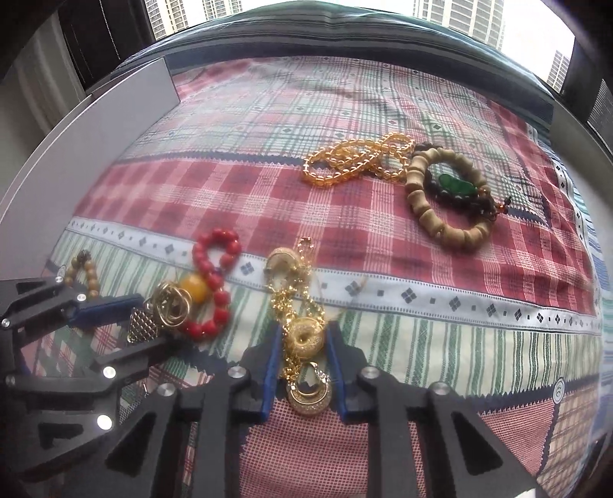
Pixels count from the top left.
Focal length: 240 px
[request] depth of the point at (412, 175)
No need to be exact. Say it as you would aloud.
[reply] One hundred fifty-two millimetres
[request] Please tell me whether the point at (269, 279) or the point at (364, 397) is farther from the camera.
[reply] The point at (269, 279)
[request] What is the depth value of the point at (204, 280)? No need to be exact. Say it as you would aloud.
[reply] One hundred twenty-eight millimetres
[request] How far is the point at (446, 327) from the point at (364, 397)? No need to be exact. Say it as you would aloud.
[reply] Eighty millimetres
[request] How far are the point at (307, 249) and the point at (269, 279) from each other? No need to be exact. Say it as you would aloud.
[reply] Thirty millimetres
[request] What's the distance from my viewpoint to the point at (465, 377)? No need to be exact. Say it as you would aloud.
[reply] One hundred two millimetres
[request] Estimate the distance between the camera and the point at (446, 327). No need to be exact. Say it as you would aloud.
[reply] One hundred seventeen millimetres
